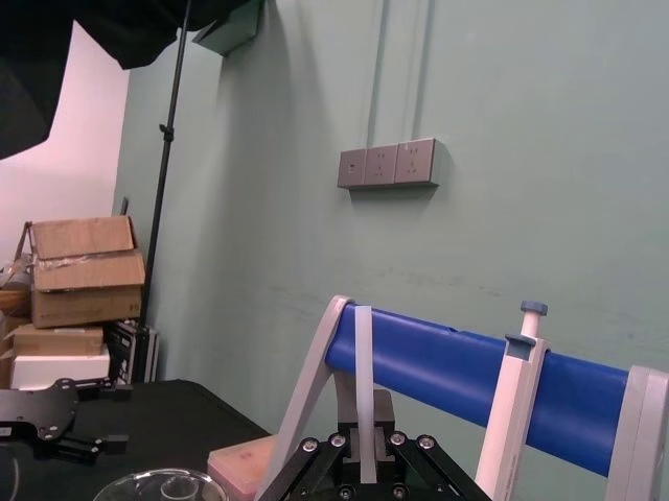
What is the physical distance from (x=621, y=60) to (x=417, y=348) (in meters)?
0.576

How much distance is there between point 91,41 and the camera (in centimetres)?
230.6

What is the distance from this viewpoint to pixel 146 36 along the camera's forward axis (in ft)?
3.762

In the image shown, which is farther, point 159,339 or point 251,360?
point 159,339

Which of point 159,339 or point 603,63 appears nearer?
point 603,63

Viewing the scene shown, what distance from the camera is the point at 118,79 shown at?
95.06 inches

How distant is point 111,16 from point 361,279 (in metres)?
0.980

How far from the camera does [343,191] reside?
40.27 inches

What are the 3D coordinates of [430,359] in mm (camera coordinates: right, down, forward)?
(79, 89, 356)

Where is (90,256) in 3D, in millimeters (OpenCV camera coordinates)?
(-1025, -4, 1687)

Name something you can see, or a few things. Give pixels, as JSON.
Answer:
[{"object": "stirring rod", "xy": [363, 377]}]

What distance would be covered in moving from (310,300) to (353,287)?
0.155 m

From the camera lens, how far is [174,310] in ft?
5.496

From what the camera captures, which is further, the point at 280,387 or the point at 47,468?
the point at 280,387

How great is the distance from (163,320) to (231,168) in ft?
2.479

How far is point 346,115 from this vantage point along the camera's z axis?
1.039 meters

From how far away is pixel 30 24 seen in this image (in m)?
1.088

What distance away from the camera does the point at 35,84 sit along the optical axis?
112.2 cm
